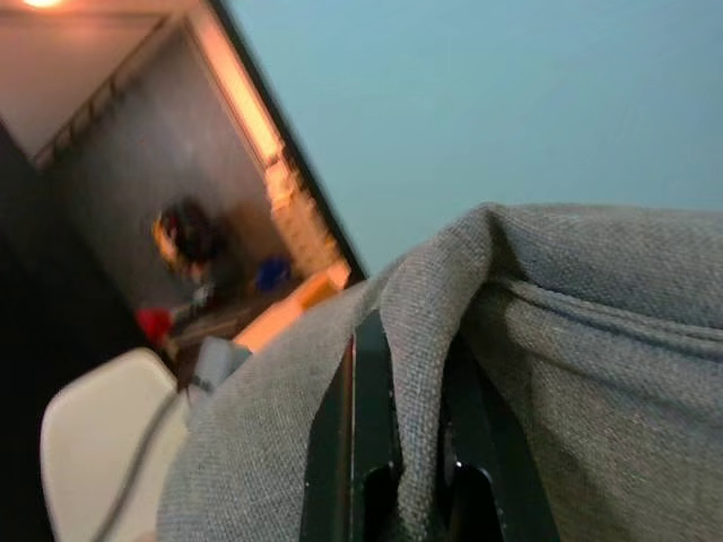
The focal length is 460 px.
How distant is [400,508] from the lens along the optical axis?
0.212ft

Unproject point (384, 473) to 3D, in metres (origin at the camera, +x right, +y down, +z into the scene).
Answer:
(0.003, 0.029, 0.064)

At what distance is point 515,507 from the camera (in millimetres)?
61

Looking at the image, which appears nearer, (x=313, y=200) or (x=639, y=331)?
(x=639, y=331)

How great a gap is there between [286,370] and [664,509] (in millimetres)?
82

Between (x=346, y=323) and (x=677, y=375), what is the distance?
0.231ft

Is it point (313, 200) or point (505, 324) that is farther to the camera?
point (313, 200)

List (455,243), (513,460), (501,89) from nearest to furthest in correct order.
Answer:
(513,460) < (455,243) < (501,89)

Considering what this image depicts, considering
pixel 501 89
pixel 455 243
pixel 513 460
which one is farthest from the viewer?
pixel 501 89

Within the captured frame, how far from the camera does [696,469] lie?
0.244 feet

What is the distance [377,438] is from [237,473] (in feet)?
0.146

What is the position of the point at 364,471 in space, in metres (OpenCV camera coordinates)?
(0.000, 0.029, 0.064)

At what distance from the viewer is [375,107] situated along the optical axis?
1.683 feet

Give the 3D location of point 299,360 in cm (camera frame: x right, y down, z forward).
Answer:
(-1.6, 2.4, 11.6)

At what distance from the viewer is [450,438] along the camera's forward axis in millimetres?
68

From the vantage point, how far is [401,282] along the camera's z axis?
90 millimetres

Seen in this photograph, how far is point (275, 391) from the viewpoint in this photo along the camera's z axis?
11.1cm

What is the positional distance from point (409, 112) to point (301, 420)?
0.448 m

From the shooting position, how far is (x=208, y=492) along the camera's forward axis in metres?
0.097

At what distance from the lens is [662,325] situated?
77 millimetres

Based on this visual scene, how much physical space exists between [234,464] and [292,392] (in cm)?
2.0
